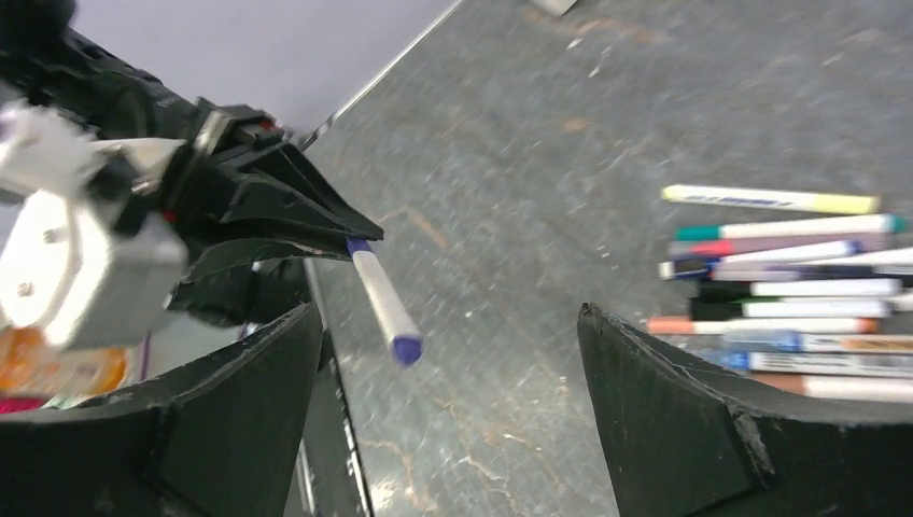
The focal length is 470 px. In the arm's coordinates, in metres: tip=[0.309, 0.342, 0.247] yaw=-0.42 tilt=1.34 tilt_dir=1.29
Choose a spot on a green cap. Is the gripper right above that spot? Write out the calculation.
Green cap: pixel (692, 232)
Spot straight below the gripper: (618, 395)
Error right in the picture ≈ 0.071 m
Error up in the picture ≈ 0.108 m
Picture right, in the arm's axes = (cos(yaw), sin(yaw)) = (cos(-0.42), sin(-0.42)) = (0.913, -0.408)
Picture up, in the arm's axes = (-sin(yaw), cos(yaw)) = (0.408, 0.913)
Move = error right * picture right + error up * picture up = 0.071 * (0.913, -0.408) + 0.108 * (0.408, 0.913) = (0.109, 0.070) m
Goal = tip + move = (0.309, 0.342) + (0.109, 0.070) = (0.418, 0.412) m
Distance to move = sqrt(0.109^2 + 0.070^2) = 0.130 m
Lined up (within 0.02 m)? 0.130 >= 0.02, so no
